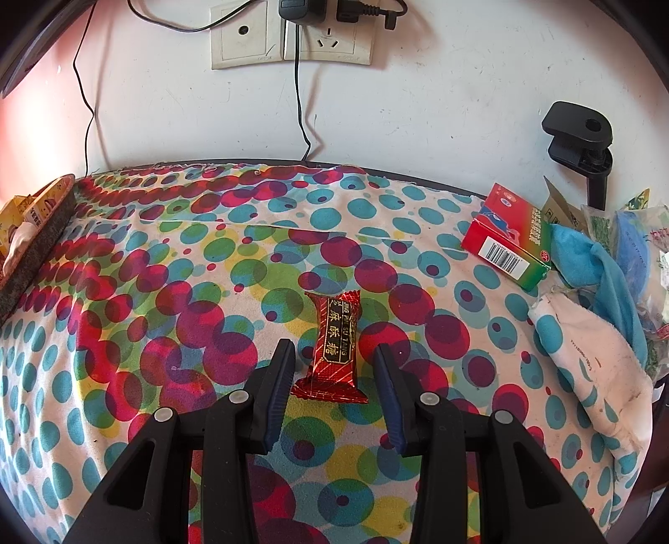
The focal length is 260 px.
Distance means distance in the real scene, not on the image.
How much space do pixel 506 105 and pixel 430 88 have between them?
0.085 meters

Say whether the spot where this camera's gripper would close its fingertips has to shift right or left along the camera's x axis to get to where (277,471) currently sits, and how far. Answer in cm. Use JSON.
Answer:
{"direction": "left", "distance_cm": 2.8}

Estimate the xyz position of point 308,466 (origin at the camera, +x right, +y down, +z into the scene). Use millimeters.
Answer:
(-13, 82, 88)

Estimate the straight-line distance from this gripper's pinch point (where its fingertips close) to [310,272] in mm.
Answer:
54

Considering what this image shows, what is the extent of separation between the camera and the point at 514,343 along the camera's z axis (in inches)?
5.06

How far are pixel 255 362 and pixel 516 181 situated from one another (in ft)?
1.057

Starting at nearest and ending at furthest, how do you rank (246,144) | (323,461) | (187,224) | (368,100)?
(323,461)
(187,224)
(368,100)
(246,144)

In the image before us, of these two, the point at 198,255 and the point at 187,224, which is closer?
the point at 198,255

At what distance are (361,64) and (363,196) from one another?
0.135 metres

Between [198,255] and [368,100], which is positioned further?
[368,100]

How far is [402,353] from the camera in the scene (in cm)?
12.7

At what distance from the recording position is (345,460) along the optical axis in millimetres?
91

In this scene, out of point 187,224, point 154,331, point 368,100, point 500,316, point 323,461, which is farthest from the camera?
point 368,100

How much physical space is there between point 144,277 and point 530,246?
0.287 m

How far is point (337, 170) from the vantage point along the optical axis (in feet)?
0.809

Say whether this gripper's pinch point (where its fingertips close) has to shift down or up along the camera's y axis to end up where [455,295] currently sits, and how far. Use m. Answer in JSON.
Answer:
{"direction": "up", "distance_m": 0.025}

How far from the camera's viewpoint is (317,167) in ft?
0.828

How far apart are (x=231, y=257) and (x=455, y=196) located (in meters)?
0.226

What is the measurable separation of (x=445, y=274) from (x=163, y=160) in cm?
37.3

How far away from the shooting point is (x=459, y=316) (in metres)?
0.142

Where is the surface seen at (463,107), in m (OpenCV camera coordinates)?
(0.126, -0.171, 0.191)

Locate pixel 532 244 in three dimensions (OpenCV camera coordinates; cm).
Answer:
(15.0, -2.6, 15.5)

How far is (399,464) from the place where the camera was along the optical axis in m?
0.090

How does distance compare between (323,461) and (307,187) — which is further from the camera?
(307,187)

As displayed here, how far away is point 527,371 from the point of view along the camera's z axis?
0.378ft

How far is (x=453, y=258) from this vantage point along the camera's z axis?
6.93 inches

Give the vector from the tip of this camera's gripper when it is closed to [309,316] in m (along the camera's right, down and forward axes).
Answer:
(-0.017, -0.015, 0.010)
